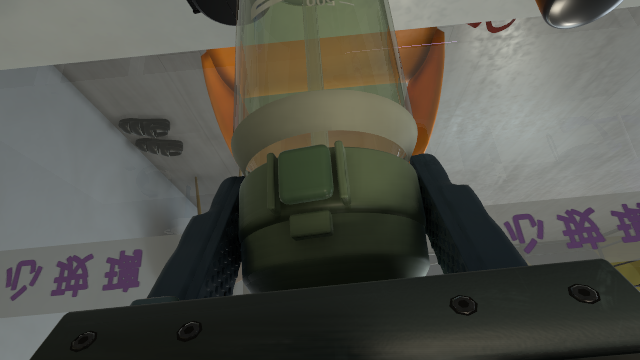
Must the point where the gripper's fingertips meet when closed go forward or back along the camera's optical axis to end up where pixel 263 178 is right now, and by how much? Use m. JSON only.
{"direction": "back", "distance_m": 0.040}

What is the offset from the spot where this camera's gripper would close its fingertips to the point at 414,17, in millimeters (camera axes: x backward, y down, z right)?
(-414, -250, 140)

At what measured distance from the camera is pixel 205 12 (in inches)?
12.73

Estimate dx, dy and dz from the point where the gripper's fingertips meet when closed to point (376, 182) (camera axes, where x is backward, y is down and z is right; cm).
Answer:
(4.7, -0.2, 1.3)

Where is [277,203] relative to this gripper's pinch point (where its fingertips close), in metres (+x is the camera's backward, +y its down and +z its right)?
(0.051, 0.004, -0.017)

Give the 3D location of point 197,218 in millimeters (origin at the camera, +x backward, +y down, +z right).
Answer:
(-133, 13, -43)

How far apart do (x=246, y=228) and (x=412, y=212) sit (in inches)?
2.14

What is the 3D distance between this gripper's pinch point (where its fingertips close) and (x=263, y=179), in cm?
4.6

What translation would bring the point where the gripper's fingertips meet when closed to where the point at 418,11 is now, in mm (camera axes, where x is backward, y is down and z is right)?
(-405, -255, 144)

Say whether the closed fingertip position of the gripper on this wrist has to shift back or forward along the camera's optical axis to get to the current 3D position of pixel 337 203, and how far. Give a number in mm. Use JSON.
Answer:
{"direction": "back", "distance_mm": 53}

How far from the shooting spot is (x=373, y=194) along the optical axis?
0.11m

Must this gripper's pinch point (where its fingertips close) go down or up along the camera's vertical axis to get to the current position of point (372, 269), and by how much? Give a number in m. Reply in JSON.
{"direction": "down", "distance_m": 0.023}

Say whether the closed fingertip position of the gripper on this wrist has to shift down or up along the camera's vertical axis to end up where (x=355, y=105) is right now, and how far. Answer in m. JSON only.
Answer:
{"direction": "up", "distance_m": 0.027}

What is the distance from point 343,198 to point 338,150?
15 mm

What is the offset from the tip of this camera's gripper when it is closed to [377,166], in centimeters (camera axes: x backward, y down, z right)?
(4.4, -0.7, 1.4)

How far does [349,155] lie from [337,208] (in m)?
0.02

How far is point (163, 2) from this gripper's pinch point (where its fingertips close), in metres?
0.48

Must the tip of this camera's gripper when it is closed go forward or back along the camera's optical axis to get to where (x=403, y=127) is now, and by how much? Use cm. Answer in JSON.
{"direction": "back", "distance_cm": 2.7}

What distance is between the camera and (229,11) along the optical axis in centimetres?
32.3

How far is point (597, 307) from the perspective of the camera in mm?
63
